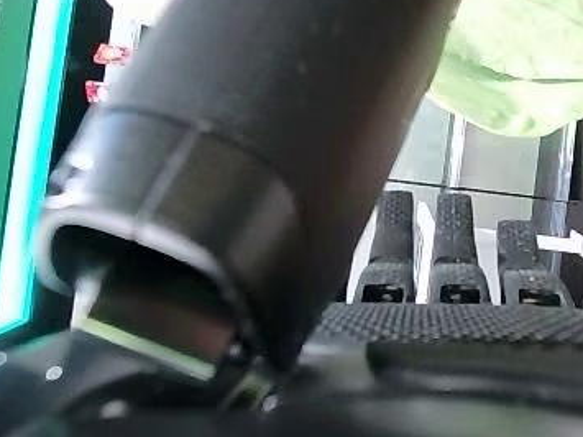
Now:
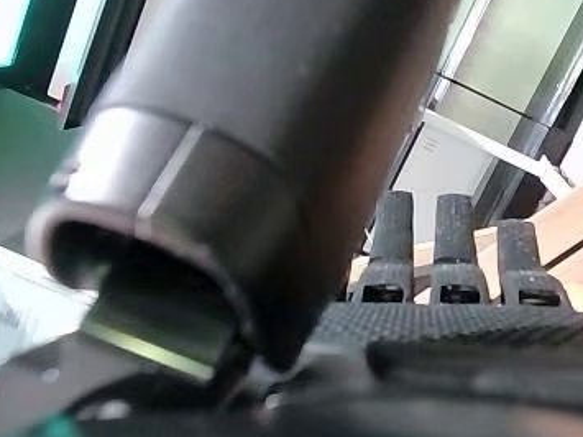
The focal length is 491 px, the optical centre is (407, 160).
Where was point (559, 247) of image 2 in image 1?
out of view
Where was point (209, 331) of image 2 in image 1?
on the gripper
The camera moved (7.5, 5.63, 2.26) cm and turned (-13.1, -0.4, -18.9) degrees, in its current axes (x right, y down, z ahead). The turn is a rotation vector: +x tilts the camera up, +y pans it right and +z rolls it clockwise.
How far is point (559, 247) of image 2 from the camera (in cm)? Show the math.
Same point in image 1: out of view, so can't triangulate
Estimated depth: about 57.3 cm
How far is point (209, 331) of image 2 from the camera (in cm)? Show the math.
Same point in image 1: it moves with the camera, so can't triangulate
Estimated depth: about 5.5 cm
